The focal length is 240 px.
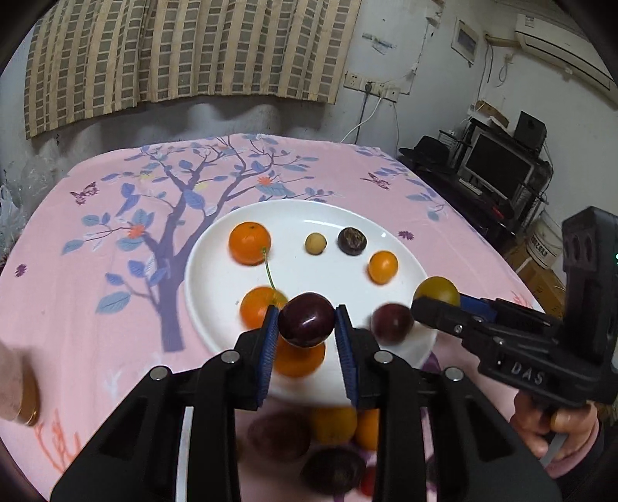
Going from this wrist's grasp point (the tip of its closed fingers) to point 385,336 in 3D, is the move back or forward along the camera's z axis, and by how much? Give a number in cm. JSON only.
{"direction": "forward", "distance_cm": 5.9}

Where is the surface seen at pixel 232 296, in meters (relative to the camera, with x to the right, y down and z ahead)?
(-0.070, 0.040, 0.216)

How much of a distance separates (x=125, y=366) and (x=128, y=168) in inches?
15.69

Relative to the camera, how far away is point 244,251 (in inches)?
9.22

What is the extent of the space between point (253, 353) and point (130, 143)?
1.085 m

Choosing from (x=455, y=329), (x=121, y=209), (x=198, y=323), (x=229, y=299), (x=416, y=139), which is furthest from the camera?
(x=416, y=139)

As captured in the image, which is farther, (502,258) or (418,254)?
(502,258)

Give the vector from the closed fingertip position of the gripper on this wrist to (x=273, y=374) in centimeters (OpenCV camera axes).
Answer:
(-2.4, 5.3, 2.6)

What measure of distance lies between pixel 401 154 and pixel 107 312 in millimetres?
1465

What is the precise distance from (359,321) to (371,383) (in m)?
0.161

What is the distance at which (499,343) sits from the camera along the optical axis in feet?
0.258

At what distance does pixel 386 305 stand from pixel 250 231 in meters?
0.151

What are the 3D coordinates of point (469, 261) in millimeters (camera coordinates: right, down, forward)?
(281, 12, 338)

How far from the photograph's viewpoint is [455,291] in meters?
0.148

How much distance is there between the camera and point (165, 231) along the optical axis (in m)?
0.263

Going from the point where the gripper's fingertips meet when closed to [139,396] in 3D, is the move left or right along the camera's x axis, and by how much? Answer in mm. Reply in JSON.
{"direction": "left", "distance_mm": 52}

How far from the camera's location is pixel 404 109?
1.066 meters

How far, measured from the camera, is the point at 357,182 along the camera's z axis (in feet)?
1.565

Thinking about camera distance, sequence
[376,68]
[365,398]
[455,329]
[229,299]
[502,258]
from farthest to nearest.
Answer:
[376,68]
[502,258]
[229,299]
[455,329]
[365,398]

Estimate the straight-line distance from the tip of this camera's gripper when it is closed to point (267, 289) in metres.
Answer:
0.067

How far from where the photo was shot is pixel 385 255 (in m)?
0.259

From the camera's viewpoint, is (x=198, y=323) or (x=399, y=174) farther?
(x=399, y=174)

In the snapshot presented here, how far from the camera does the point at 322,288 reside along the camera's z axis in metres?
0.250

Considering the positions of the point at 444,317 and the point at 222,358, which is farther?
the point at 444,317

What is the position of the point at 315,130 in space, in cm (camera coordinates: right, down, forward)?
(4.7, -59.0, 102.3)

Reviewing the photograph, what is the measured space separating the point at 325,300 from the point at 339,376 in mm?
99

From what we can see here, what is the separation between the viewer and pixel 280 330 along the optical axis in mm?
112
